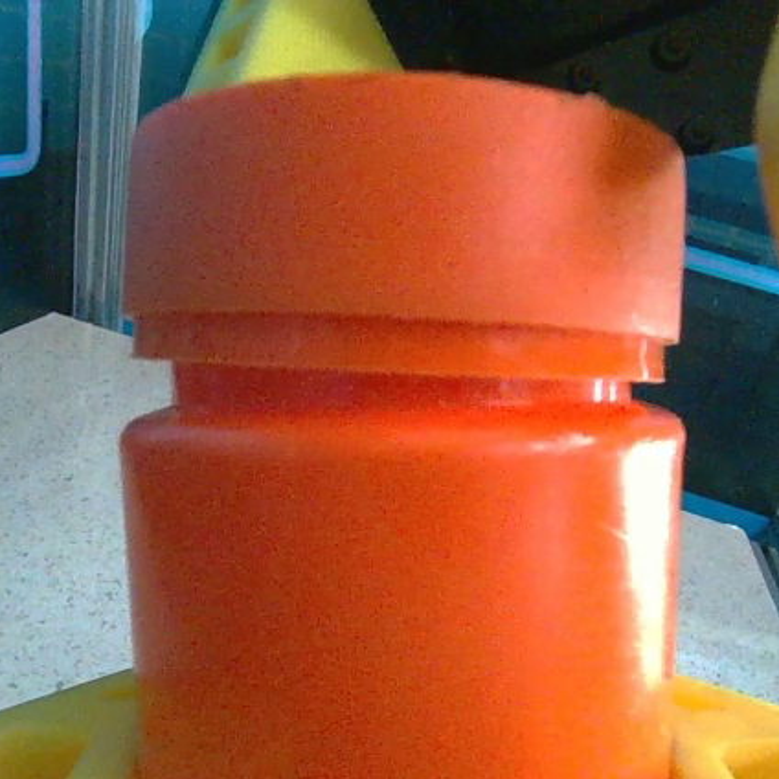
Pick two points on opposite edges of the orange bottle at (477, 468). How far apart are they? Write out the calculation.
Physical span ≈ 4.4 cm
Edges: (124, 468), (682, 468)
Span in pixels = 682 − 124 = 558 px
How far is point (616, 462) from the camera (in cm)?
5.1
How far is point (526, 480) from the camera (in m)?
0.047
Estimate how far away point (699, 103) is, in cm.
11.7
